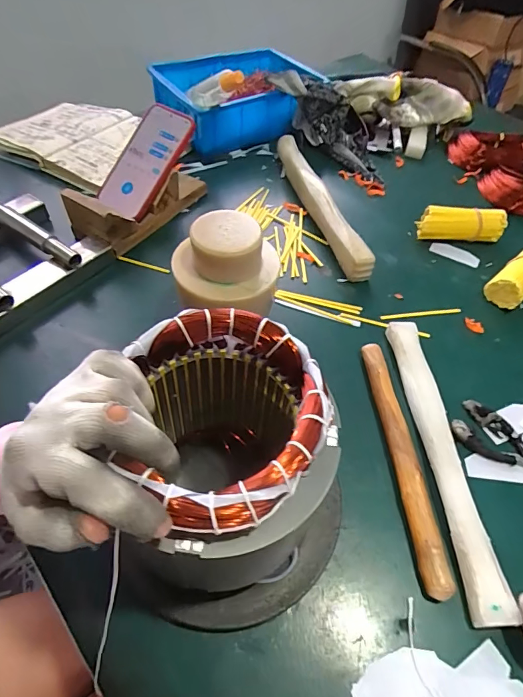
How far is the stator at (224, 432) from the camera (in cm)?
29.0
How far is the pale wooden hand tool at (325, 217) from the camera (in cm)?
62.9
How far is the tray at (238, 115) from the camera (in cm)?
76.8
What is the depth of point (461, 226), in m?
0.600
